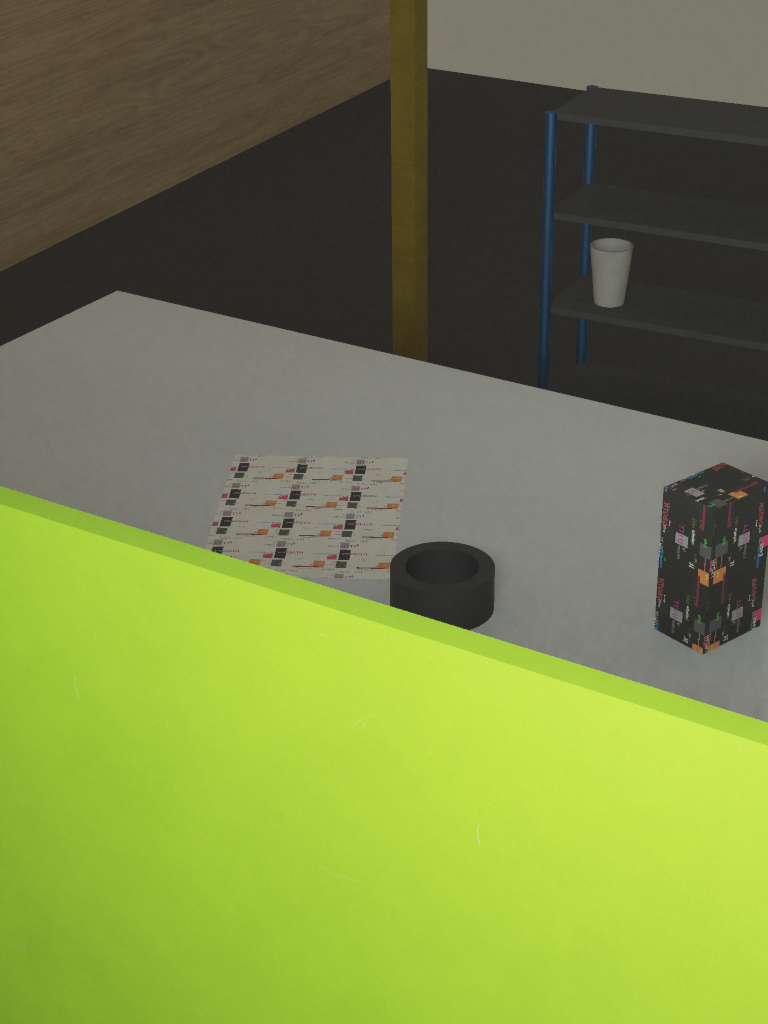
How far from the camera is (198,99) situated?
5.56 metres

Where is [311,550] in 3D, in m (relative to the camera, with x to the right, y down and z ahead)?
(-0.079, 0.042, 2.029)

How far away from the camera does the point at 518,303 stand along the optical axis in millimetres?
4644

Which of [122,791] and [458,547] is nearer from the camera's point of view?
[122,791]

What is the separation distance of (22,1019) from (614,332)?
3241 millimetres

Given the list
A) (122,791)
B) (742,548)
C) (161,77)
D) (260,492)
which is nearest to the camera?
(122,791)

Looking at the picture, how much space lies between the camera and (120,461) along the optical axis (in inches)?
87.94

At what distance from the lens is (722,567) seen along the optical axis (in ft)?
5.89

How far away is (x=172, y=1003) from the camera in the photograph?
52.43 inches

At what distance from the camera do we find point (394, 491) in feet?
7.07

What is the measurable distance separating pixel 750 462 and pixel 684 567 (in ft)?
1.46

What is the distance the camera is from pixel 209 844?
1.24 m

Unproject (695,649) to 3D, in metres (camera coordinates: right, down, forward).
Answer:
(0.309, 0.136, 1.834)

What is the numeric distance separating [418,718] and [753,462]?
1.22m

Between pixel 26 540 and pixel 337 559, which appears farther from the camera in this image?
pixel 337 559

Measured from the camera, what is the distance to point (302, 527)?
2.08 m

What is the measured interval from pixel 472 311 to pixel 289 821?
11.465ft
